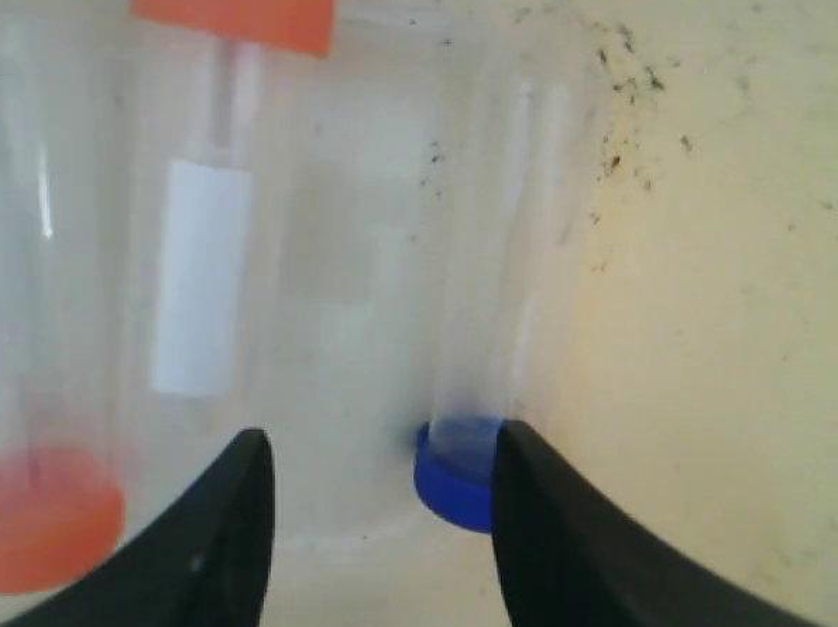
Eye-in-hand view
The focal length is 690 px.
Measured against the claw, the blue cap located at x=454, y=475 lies right.
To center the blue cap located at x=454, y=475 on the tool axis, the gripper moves 2cm to the right and 2cm down.
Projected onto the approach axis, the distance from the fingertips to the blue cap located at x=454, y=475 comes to 3cm.
